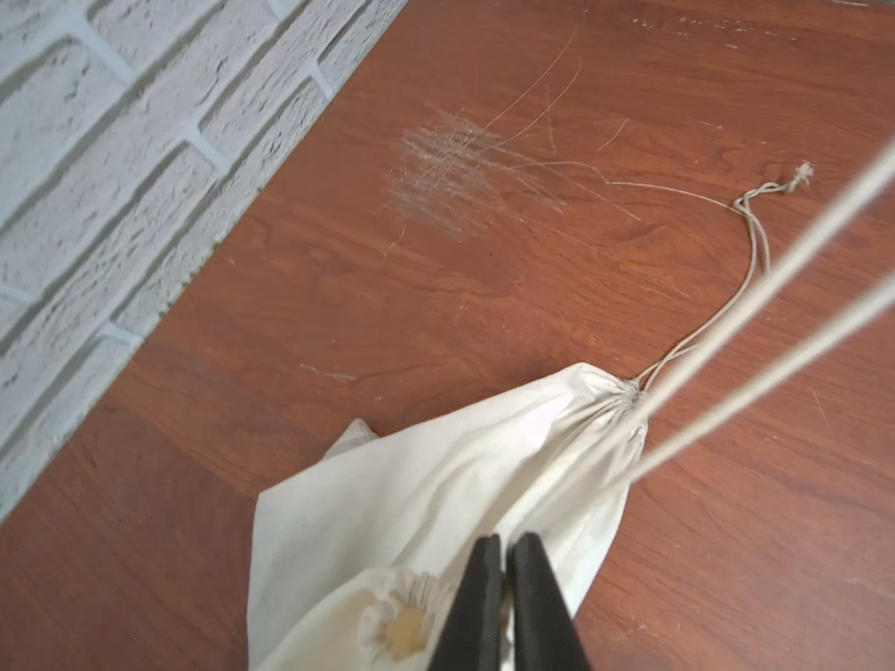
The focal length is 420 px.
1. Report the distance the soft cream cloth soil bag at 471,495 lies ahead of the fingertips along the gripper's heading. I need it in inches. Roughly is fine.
For the fingertips to be even with the soft cream cloth soil bag at 471,495, the arm must advance 4 inches.
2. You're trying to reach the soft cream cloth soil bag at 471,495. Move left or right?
The soft cream cloth soil bag at 471,495 is positioned to the gripper's left.
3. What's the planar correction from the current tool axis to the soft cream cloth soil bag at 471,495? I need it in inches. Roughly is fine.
The alignment correction needed for the soft cream cloth soil bag at 471,495 in the end effector's frame is 1 inch left and 4 inches down.
